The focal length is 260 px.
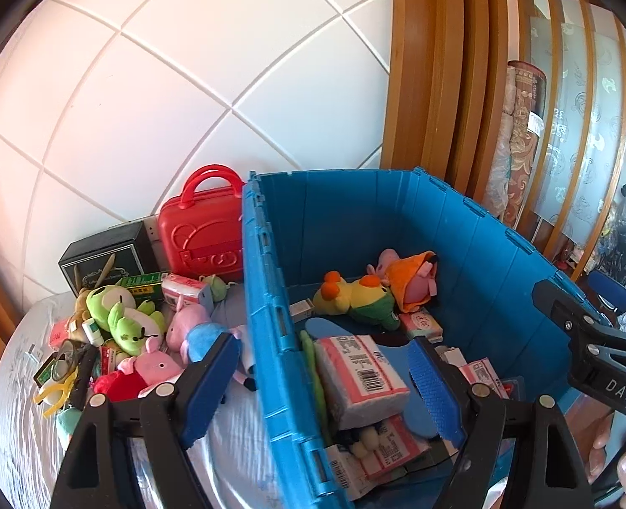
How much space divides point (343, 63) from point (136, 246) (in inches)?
28.71

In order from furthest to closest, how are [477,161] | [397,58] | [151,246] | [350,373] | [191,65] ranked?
[477,161] → [151,246] → [397,58] → [191,65] → [350,373]

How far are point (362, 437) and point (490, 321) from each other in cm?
30.2

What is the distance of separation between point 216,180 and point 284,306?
52.0 centimetres

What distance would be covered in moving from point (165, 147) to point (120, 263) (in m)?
0.316

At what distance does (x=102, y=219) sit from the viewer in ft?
1.824

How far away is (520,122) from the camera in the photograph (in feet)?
2.350

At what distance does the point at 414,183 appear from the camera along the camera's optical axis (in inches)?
22.29

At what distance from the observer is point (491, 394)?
0.062 meters

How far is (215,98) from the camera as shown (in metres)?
0.529

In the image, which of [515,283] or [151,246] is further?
[151,246]

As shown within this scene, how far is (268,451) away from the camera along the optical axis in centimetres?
32.4

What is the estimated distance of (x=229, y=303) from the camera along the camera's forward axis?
596 mm

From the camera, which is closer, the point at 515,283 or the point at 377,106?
the point at 515,283

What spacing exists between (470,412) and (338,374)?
0.213 m

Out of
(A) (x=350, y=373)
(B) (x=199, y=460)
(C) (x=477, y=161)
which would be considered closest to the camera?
(A) (x=350, y=373)

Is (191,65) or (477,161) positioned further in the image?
(477,161)

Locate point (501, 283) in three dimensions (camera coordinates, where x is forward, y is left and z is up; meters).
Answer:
(0.347, -0.316, -0.044)

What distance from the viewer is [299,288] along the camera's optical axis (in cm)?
64.2

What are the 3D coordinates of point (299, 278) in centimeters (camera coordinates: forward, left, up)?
(64.6, 3.3, -6.0)

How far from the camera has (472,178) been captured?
805mm

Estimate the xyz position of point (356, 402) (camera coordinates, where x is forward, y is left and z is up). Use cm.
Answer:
(22.1, -4.2, -14.5)

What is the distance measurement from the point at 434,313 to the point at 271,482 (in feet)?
1.547
